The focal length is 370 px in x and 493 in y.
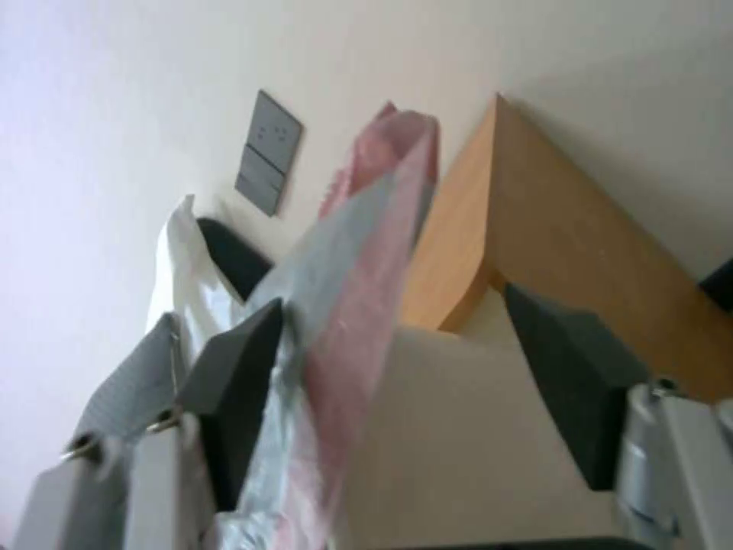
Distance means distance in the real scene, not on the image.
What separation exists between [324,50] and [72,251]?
84.7 cm

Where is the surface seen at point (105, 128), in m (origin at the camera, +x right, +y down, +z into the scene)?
(-0.546, -0.232, 0.772)

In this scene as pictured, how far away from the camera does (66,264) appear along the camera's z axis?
3.348 ft

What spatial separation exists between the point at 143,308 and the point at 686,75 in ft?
3.889

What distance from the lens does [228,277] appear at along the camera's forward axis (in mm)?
784

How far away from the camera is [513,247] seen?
0.315m

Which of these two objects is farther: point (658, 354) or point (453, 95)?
point (453, 95)

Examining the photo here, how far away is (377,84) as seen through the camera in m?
0.586

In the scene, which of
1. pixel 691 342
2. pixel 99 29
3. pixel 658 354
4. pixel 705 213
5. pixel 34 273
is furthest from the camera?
pixel 34 273

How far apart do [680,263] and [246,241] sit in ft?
2.596

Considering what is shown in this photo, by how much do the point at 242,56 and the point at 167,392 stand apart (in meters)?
0.471

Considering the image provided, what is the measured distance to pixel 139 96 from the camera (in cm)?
71.9

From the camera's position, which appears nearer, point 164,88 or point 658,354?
point 658,354

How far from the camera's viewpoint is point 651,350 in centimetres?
36.1

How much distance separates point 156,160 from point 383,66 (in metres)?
0.517

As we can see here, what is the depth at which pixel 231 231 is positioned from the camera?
809mm

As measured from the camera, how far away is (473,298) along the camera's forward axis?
0.286 meters

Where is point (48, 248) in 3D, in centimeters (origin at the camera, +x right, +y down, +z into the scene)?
(-86.4, -5.8, 100.2)

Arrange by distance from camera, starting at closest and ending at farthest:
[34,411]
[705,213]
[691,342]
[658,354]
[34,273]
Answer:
[658,354]
[691,342]
[705,213]
[34,273]
[34,411]

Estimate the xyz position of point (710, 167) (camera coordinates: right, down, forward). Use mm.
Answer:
(472, -113, 508)

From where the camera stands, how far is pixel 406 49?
1.805ft

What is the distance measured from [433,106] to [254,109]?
0.317 metres
